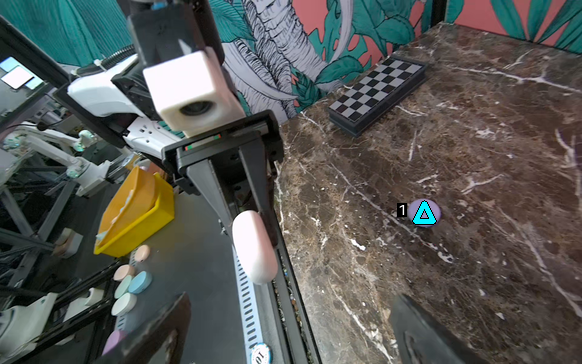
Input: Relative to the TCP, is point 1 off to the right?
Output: Yes.
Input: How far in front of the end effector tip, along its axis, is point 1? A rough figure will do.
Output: 0.24 m.
